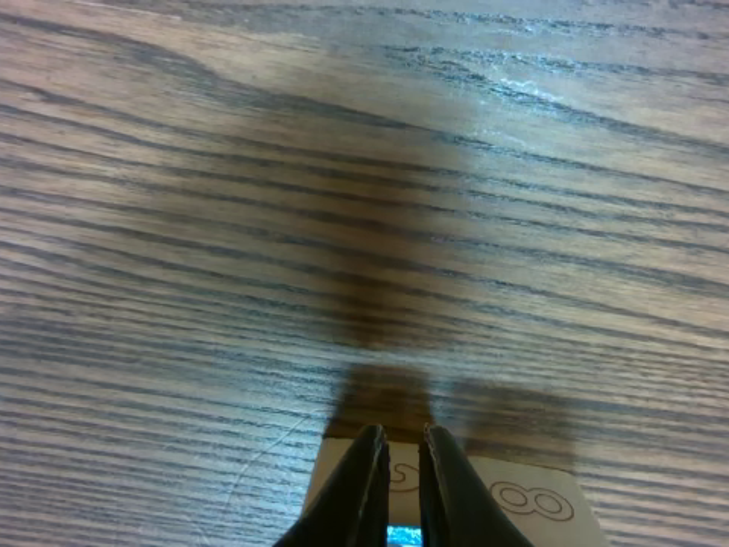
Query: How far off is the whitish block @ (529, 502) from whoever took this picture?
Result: 4.3in
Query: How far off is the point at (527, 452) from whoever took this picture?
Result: 4.8in
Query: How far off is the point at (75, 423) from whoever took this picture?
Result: 5.1in
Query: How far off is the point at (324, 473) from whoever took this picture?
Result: 4.5in
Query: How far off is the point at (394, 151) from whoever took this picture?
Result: 4.3in
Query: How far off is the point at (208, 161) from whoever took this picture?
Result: 4.4in
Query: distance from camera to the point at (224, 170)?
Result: 4.4in
